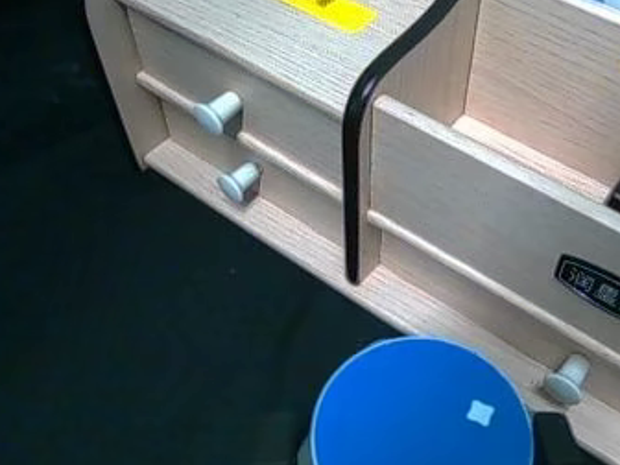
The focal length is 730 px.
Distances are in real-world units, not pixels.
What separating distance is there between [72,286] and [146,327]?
0.113 ft

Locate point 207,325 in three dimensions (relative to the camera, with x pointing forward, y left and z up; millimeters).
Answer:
(260, 35, -32)

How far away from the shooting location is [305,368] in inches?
9.74

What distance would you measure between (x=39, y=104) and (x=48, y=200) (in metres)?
0.06

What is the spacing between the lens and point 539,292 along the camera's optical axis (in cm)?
20.1

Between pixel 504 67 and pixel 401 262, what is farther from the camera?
pixel 401 262

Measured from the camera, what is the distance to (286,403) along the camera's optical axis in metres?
0.24

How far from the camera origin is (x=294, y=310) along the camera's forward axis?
262 mm

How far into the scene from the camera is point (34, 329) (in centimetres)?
26.3

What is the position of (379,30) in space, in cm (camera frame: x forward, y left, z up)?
(23.0, -2.2, 6.5)

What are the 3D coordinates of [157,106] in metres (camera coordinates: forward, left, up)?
(0.293, 0.060, 0.050)

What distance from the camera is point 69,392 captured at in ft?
0.81

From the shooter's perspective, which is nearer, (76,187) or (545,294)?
(545,294)

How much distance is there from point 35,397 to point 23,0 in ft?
0.77

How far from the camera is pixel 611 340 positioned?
0.19m

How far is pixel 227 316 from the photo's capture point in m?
0.26

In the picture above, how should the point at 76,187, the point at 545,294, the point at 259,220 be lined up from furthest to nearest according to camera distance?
the point at 76,187 > the point at 259,220 > the point at 545,294

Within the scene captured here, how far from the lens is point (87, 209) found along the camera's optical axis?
0.30 meters

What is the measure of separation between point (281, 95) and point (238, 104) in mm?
24

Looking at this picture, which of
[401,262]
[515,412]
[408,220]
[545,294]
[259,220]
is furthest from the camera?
[259,220]

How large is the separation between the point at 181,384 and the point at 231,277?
0.04 meters

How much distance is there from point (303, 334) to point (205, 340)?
3.4cm

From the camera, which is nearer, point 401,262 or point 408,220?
point 408,220
